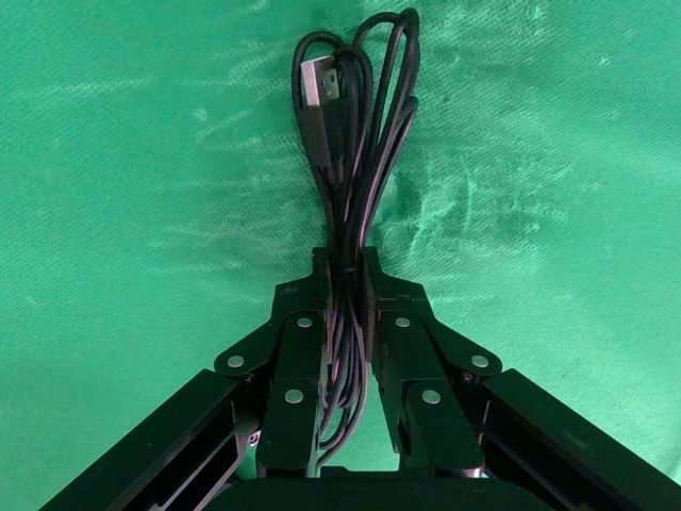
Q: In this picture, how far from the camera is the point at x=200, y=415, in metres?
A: 0.083 metres
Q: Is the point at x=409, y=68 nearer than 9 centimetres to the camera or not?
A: No
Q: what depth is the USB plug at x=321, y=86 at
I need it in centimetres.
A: 13.6 centimetres
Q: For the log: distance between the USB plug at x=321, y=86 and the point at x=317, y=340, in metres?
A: 0.075 metres
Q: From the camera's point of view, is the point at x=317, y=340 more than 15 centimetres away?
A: No
